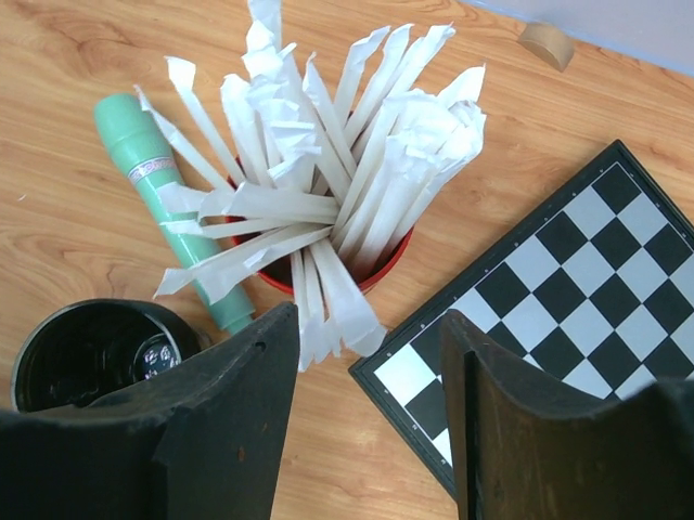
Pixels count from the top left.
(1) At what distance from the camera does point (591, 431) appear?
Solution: 0.040 m
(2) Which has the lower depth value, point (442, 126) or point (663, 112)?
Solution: Point (442, 126)
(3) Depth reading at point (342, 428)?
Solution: 0.383 m
